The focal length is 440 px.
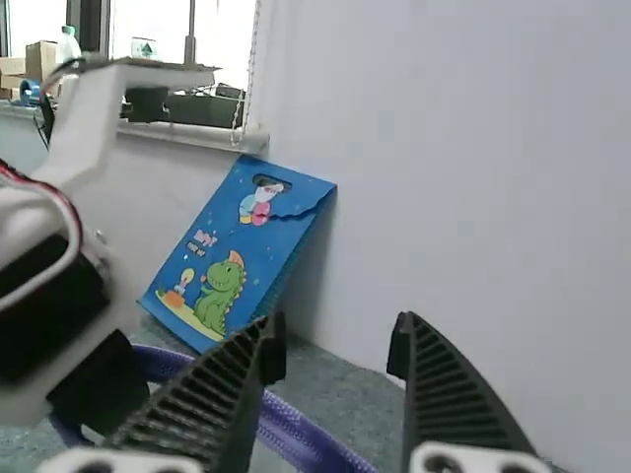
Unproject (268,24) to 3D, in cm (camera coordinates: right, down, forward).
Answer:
(-8.3, -31.0, 64.8)

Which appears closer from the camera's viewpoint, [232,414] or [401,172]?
[232,414]

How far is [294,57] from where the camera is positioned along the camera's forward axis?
621 mm

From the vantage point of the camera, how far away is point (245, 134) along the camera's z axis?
647 millimetres

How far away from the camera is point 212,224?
0.639 metres

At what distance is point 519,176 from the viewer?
0.442 metres

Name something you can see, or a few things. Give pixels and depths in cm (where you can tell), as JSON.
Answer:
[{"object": "cardboard box", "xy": [39, 59], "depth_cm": 133.2}, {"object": "bottle", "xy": [65, 44], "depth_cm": 129.3}, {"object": "bright window", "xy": [222, 40]}]

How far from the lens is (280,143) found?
0.645 metres

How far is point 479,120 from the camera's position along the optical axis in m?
0.464

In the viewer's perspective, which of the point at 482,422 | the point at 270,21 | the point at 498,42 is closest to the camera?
the point at 482,422

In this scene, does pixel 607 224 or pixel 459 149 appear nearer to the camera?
pixel 607 224

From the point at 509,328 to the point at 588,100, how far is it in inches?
9.02

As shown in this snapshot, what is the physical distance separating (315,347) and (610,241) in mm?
371

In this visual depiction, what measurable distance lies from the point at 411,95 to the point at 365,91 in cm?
6.5

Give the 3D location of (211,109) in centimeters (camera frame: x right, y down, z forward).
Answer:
(-19.5, -21.7, 75.9)

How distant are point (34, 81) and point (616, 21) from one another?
1.547 m

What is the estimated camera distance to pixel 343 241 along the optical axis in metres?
0.583

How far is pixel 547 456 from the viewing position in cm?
43.9
